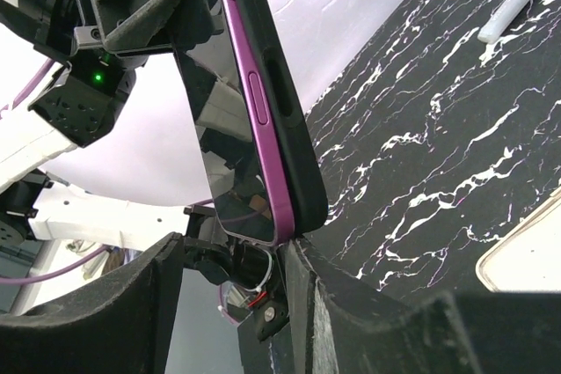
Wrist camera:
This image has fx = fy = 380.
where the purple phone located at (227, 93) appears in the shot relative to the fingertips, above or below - Above.
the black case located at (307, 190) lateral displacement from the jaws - 2.7 cm to the right.
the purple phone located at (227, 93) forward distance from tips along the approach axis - 3.7 cm.
